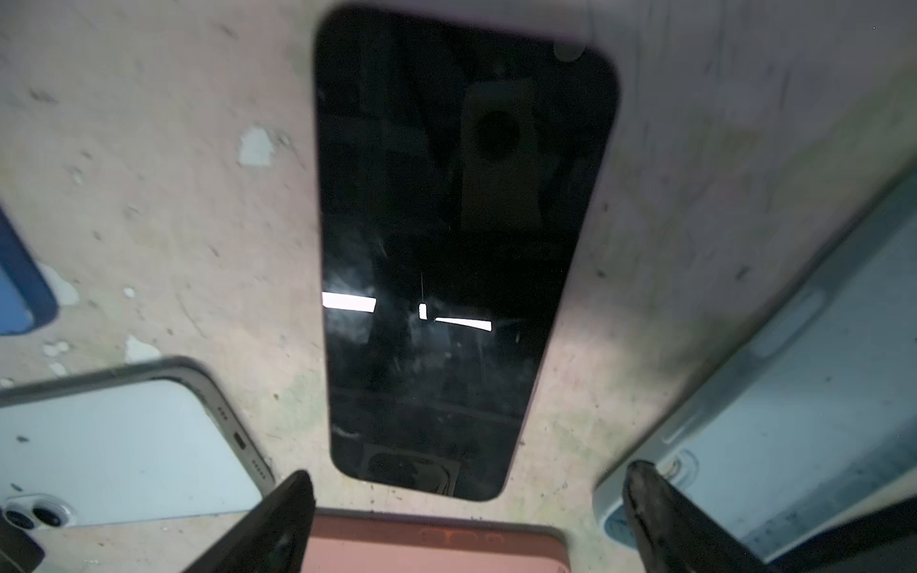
Estimate how far from the lens the black-screened phone at column 462, row 249 is. Reply in plain English.
Answer:
Looks like 9.7 cm.
Measure the straight-line distance from the light blue case at column 794, row 397 to the salmon case at column 436, row 542. Reply in plain English.
Answer:
About 14.9 cm apart.
I'm curious how wide the black-screened phone at column 462, row 249 is. Reply in plain English.
Answer:
Just about 7.6 cm.
